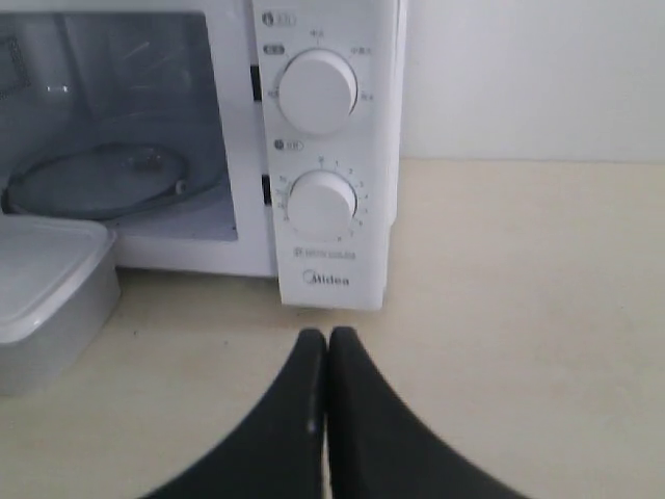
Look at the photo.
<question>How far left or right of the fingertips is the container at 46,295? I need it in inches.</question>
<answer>To line the gripper up with the container at 46,295, it needs to move 7.4 inches left.</answer>
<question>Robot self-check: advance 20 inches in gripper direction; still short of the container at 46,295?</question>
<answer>No</answer>
